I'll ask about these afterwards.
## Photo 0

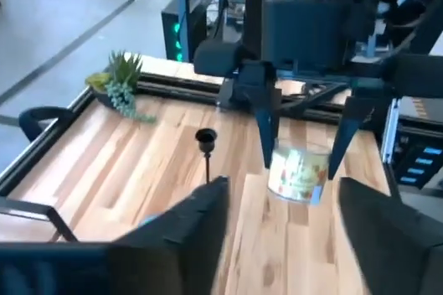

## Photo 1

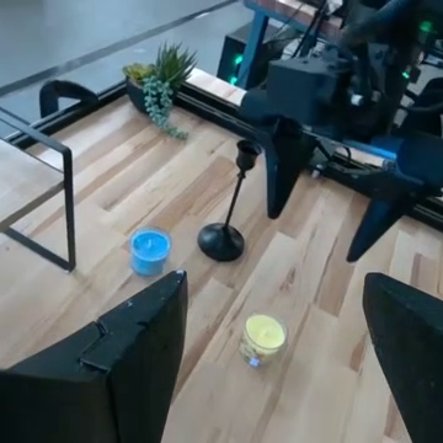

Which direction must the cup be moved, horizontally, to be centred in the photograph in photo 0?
left
